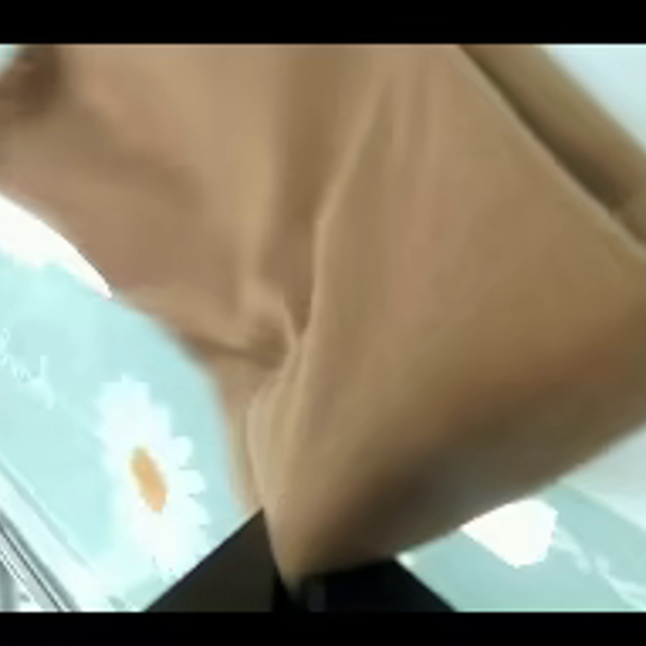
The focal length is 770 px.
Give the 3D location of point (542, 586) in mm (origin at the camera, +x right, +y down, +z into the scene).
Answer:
(64, 77, 224)

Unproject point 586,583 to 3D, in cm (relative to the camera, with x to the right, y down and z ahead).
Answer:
(7.2, 7.1, 21.1)

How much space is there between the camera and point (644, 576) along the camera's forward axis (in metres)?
0.20

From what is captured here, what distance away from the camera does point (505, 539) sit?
9.10 inches

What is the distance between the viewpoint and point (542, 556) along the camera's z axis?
0.22 meters

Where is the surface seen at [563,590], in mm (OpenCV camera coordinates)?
(68, 76, 218)

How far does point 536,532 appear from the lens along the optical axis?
8.71 inches

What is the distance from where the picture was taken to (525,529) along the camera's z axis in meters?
0.22

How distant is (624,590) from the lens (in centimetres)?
20.3

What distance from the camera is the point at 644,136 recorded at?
170 millimetres

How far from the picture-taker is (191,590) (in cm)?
13.5

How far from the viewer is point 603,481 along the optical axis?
20.0 centimetres
